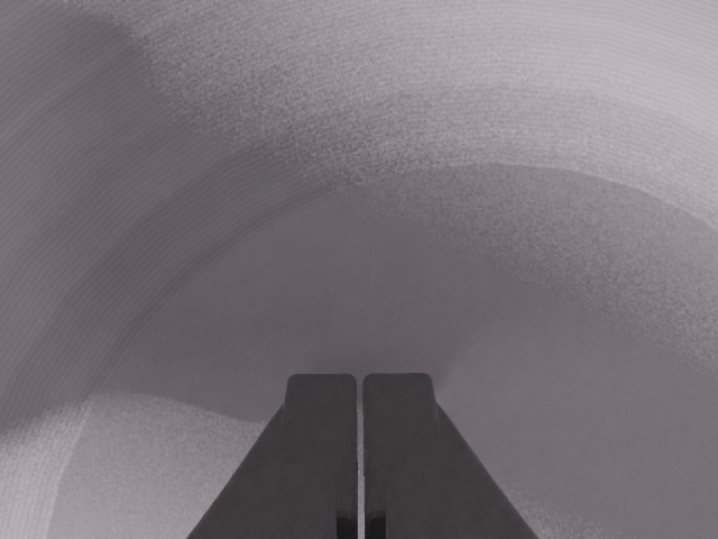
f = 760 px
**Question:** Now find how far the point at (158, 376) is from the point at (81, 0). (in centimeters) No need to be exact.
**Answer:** 6

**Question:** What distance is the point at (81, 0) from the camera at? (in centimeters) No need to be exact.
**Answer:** 10

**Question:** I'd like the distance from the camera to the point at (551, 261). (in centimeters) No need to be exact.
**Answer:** 13

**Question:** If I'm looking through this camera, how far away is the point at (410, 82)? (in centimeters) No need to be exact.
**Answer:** 12

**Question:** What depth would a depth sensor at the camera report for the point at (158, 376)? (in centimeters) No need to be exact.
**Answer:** 12

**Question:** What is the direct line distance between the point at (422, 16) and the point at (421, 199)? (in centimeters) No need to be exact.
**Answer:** 3

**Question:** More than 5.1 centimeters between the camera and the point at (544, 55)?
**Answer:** yes

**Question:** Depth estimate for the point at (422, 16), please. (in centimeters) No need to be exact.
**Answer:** 11

